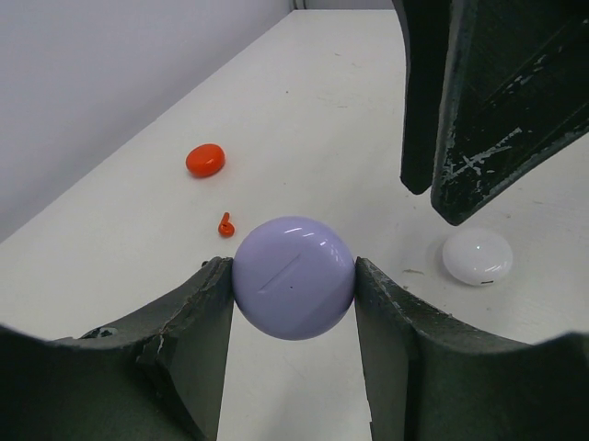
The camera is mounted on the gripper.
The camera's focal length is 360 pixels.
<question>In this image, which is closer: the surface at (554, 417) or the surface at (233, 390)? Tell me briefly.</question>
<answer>That would be the surface at (554, 417).</answer>
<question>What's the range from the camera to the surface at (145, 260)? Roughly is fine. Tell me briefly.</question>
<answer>Approximately 38 cm.</answer>
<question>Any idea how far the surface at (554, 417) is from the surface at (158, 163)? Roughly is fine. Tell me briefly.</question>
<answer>I get 51 cm.</answer>
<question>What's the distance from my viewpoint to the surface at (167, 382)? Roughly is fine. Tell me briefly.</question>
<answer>That's 7 cm.</answer>
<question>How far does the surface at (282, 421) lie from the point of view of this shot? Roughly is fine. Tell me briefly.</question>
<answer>Roughly 25 cm from the viewpoint.</answer>
